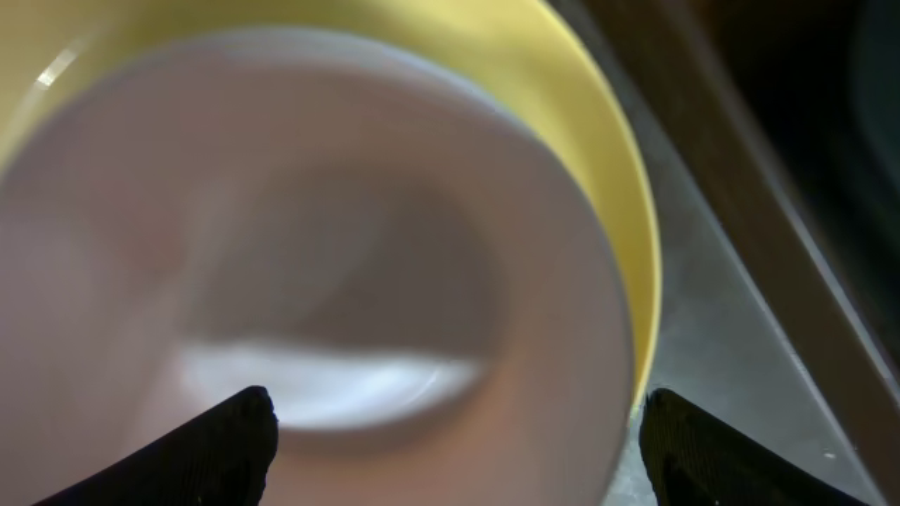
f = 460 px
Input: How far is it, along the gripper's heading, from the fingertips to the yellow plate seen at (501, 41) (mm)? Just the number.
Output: 61
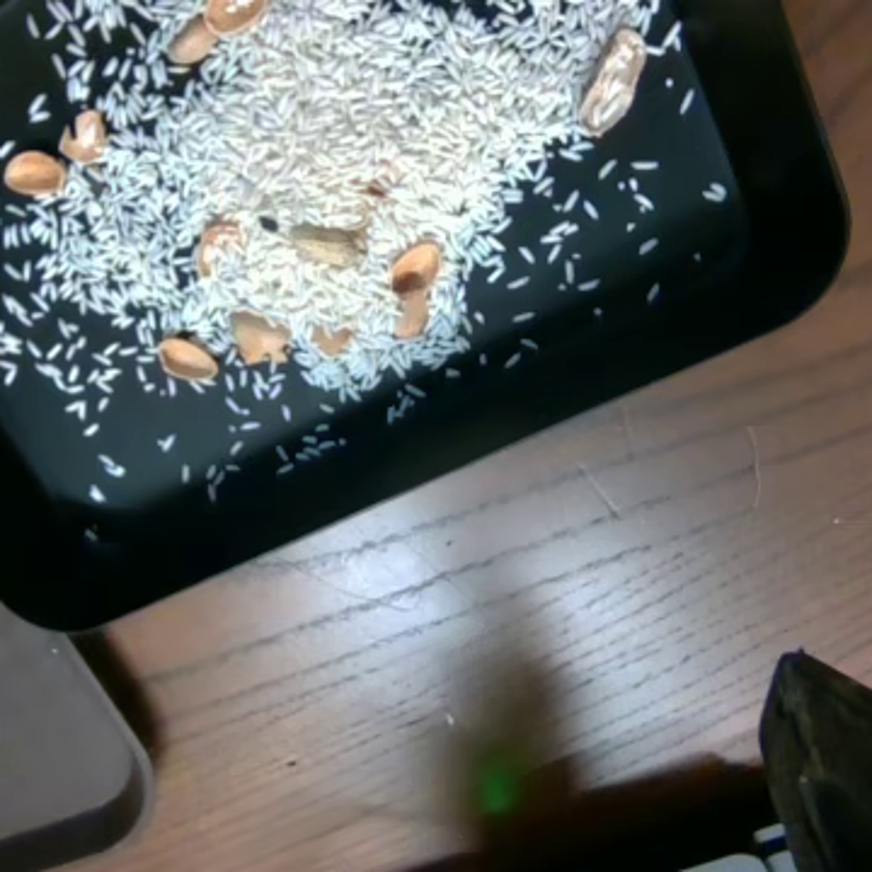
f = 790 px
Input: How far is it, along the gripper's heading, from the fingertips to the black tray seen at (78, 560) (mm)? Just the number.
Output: 166
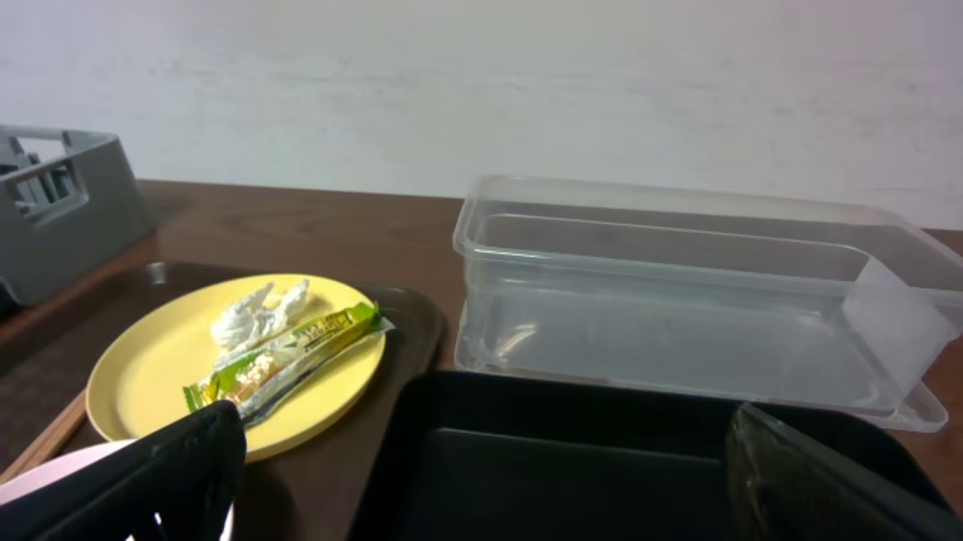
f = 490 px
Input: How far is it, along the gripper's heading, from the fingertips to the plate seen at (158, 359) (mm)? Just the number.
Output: 211
